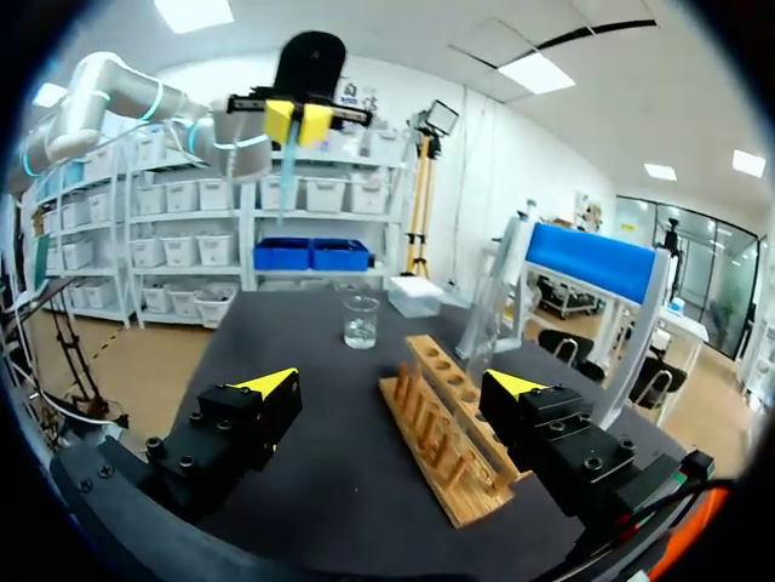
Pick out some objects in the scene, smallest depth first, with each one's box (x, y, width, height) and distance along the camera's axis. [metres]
wooden test tube rack: [379, 336, 148, 191], 0.294 m
white storage bin: [161, 236, 38, 31], 1.429 m
white storage bin: [200, 181, 35, 30], 1.444 m
white storage bin: [260, 176, 39, 34], 1.485 m
white storage bin: [195, 290, 41, 39], 1.491 m
white storage bin: [166, 285, 35, 35], 1.506 m
white storage bin: [196, 234, 41, 33], 1.556 m
white storage bin: [306, 179, 40, 33], 1.625 m
blue storage bin: [254, 238, 57, 32], 1.656 m
white storage bin: [351, 175, 38, 40], 1.738 m
blue storage bin: [312, 239, 57, 33], 1.780 m
yellow tripod: [402, 136, 33, 143], 2.297 m

